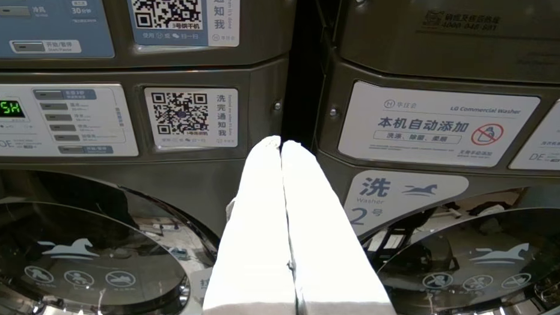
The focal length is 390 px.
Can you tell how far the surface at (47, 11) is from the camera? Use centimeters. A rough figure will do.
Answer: Estimated at 33 cm.
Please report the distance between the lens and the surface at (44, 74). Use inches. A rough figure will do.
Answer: Roughly 15 in from the viewpoint.
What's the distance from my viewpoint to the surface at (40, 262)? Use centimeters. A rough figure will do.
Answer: Roughly 64 cm.
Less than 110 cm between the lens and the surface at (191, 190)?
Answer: yes
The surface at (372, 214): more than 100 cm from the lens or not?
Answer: no
